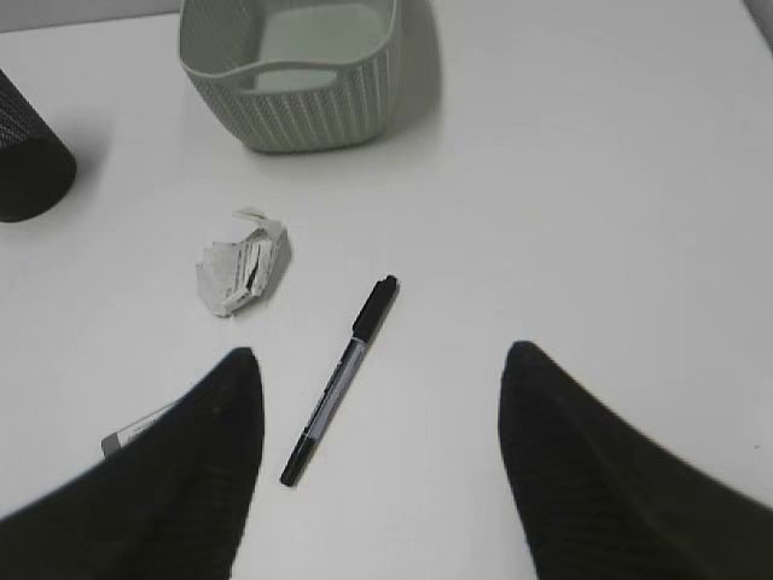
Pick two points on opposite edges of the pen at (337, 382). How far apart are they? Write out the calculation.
True size ≈ 13.6 cm
Opposite edges: (286, 485), (391, 275)
Size in the image = √((391 - 286)² + (485 - 275)²) = 235 px
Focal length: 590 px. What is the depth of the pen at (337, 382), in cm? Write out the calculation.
Depth = focal length · true size / size in the image = 590 · 13.6 / 235 = 34.1 cm
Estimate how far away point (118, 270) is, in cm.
41.3
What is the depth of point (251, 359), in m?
0.11
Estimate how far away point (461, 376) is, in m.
0.34
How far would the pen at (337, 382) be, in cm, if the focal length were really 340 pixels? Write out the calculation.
Depth = focal length · true size / size in the image = 340 · 13.6 / 235 = 19.7 cm
